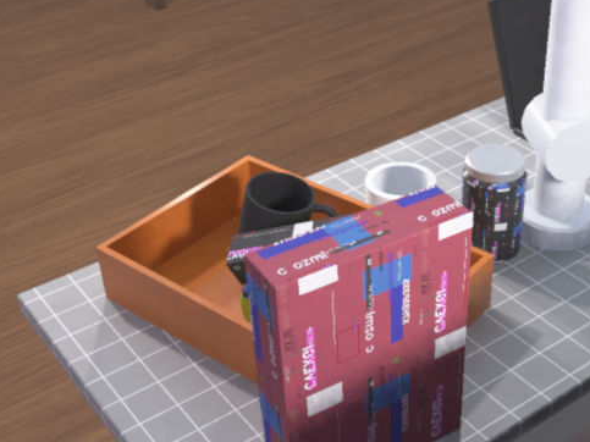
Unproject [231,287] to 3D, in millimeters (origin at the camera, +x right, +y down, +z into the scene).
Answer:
(-77, 81, 1179)

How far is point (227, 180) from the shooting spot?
1.27 meters

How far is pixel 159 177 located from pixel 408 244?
1937mm

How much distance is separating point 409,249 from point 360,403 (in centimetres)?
15.3

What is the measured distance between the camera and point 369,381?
826 millimetres

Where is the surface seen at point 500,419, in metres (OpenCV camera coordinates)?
(0.209, 0.202, 0.976)

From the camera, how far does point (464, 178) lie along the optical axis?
1150 millimetres

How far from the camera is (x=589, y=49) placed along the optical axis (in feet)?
3.51

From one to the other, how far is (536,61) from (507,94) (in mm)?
75

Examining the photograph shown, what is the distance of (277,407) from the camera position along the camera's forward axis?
2.650 feet

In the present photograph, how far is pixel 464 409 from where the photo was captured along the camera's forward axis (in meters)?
0.99

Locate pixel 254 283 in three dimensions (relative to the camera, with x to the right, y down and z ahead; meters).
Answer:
(-0.031, 0.049, 0.759)

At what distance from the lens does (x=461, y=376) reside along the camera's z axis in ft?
2.92

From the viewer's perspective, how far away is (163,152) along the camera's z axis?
2.76 m

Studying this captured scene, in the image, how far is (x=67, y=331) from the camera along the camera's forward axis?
1.13 meters
